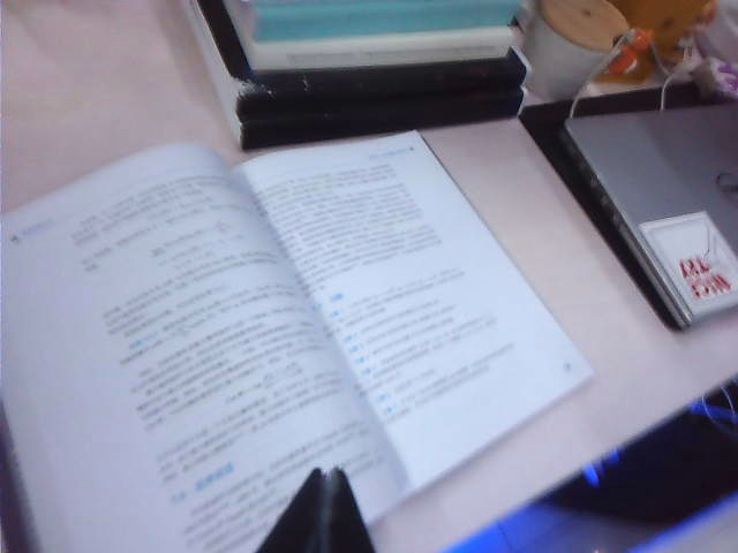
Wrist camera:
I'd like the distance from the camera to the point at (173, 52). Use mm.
The distance between the lens and the point at (173, 52) is 467 mm.
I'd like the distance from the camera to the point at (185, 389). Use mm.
The distance between the lens and the point at (185, 389) is 274 mm.
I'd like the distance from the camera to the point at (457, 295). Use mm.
The distance between the lens and the point at (457, 295) is 390 mm.
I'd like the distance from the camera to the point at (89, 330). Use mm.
The distance between the lens and the point at (89, 330) is 294 mm.
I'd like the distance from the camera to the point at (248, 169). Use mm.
The distance between the lens and the point at (248, 169) is 394 mm.
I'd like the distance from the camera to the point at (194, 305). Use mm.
The distance between the lens and the point at (194, 305) is 294 mm.
